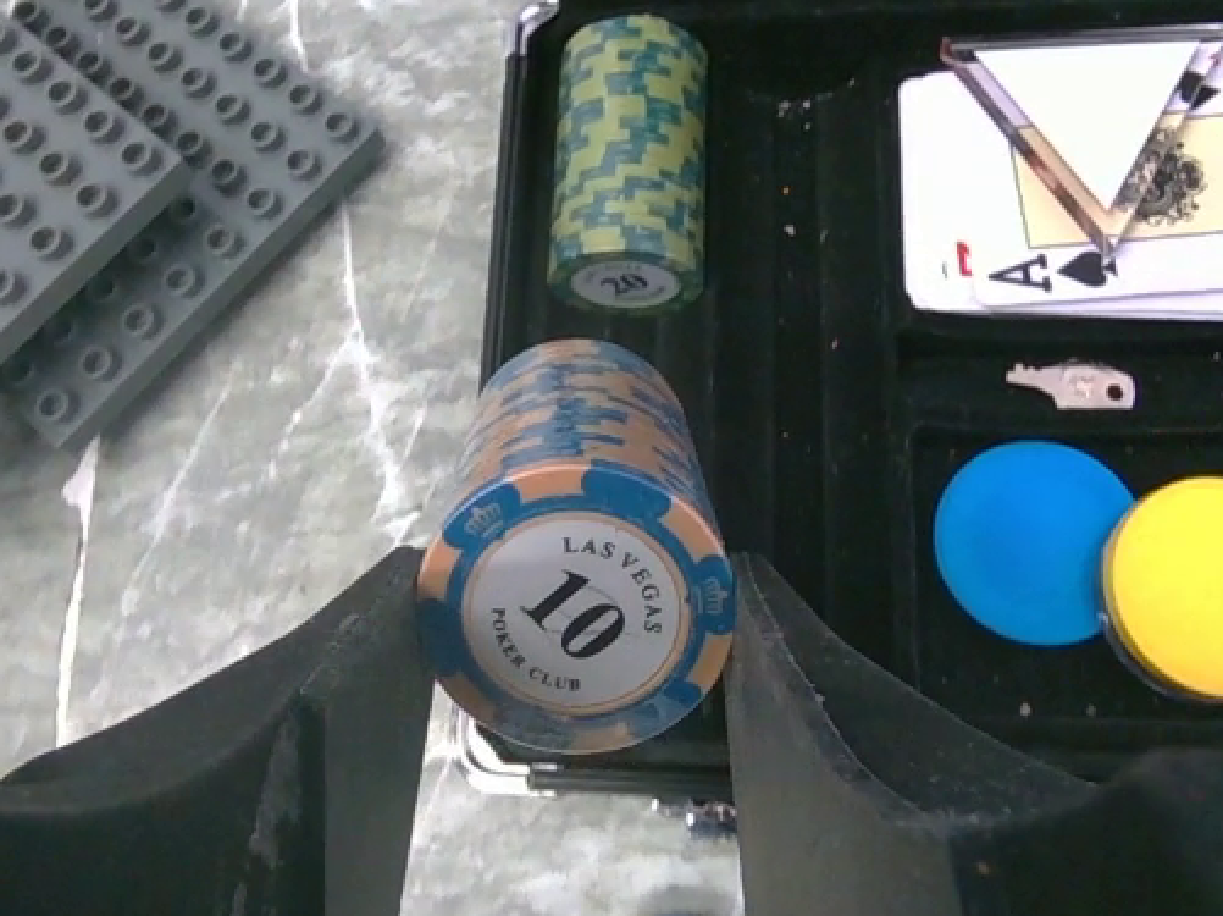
I'm about to grab the blue disc at [1036, 499]. How wide is it? -> 39 millimetres
Report the depth value at the yellow disc at [1214, 570]. -> 239 millimetres
